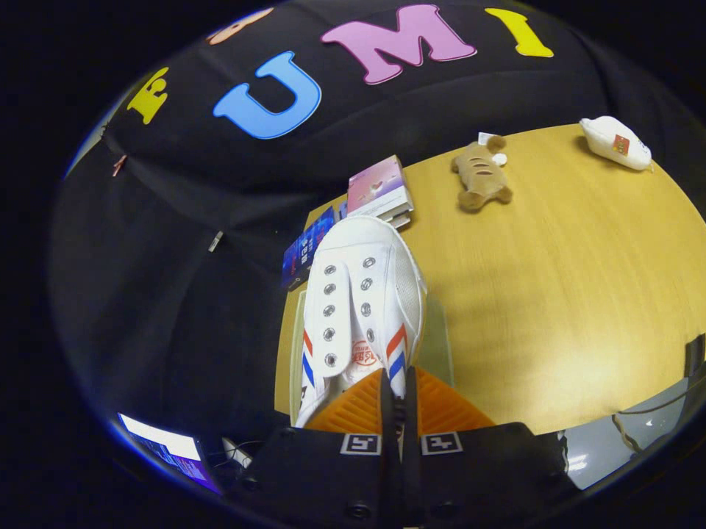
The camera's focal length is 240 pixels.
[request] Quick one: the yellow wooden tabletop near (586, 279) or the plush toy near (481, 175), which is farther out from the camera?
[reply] The plush toy.
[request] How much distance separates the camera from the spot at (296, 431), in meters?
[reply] 0.067 meters.
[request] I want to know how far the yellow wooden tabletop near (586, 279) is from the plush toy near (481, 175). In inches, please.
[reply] 12.6 inches.
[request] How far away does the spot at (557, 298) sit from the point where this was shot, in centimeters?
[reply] 27.1 centimeters.
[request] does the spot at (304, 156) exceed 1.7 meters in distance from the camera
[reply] No.
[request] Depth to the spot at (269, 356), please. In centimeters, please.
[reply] 93.4 centimeters.
